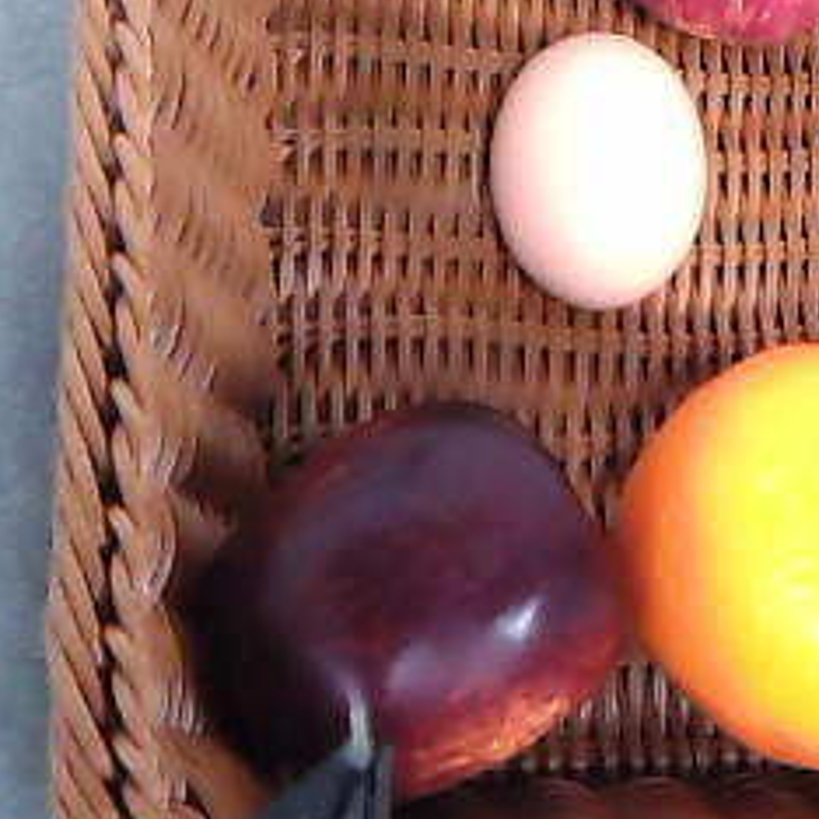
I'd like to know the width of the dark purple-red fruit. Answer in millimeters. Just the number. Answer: 67
